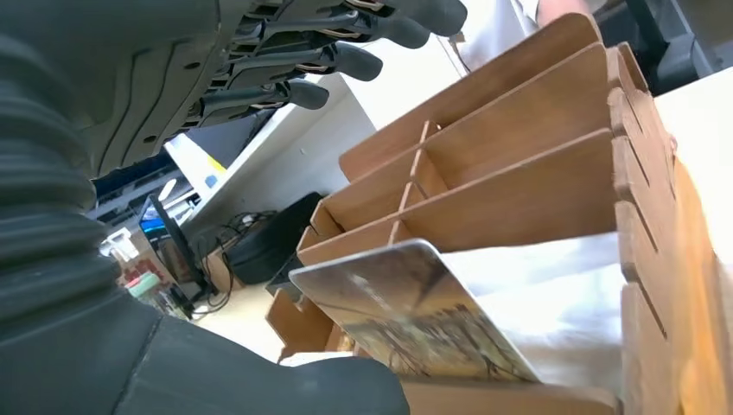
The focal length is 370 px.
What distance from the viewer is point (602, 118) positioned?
16.6cm

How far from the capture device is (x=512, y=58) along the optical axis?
19.0 centimetres

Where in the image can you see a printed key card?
(415, 321)
